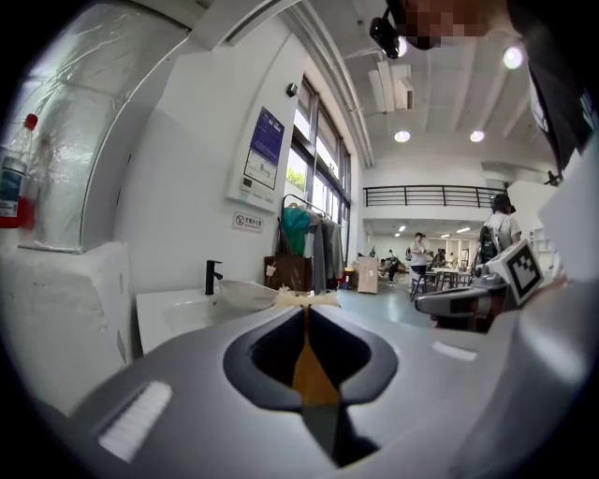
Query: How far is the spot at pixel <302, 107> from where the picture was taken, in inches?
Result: 84.6
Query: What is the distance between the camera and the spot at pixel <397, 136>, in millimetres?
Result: 3709
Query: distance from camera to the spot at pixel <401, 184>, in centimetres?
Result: 441.1
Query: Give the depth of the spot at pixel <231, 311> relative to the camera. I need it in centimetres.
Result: 60.2
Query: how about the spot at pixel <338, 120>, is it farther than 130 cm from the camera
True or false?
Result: True
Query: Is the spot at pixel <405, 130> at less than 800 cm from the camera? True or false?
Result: True
